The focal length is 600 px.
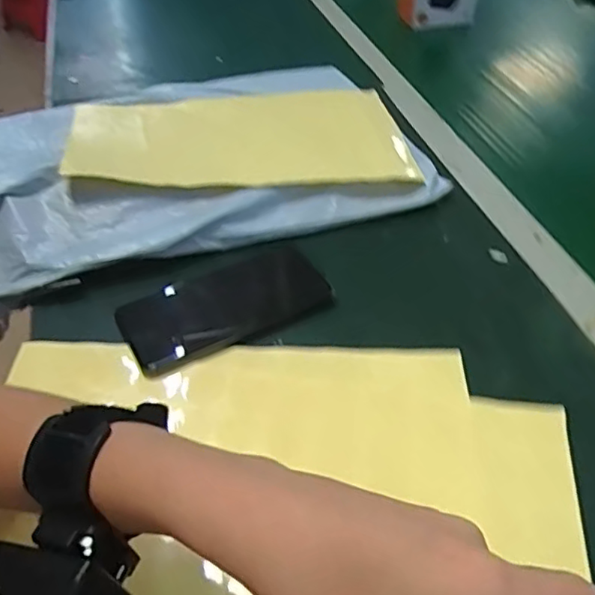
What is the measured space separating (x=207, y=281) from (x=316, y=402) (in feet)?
0.468

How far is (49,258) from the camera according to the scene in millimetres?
479

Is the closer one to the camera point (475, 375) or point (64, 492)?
point (64, 492)

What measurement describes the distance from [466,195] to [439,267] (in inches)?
3.72

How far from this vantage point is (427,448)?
37.7 centimetres

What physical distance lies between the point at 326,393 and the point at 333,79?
0.446m

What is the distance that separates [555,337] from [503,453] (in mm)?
114

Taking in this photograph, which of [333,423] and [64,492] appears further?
[333,423]

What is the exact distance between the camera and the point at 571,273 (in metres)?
0.497

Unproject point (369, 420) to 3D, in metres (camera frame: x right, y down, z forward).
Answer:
(0.047, 0.080, 0.389)

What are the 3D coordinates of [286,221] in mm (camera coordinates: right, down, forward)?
(-10, -67, 524)

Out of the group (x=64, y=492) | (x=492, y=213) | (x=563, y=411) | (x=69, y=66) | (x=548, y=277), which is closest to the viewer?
(x=64, y=492)

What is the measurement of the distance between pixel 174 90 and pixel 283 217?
0.241 m

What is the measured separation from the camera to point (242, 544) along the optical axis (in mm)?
198

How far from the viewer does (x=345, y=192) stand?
21.42 inches

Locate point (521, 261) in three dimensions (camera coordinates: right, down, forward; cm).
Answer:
(18.9, -3.0, 50.1)

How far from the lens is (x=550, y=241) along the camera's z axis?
0.527 metres

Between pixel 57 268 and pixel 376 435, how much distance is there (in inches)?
10.99

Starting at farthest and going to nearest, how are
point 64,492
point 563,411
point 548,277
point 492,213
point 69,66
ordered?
point 69,66
point 492,213
point 548,277
point 563,411
point 64,492

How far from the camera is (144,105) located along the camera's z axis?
634mm

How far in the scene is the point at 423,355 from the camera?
1.395 ft

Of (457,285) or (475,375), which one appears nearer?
(475,375)

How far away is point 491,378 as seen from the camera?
1.359 feet
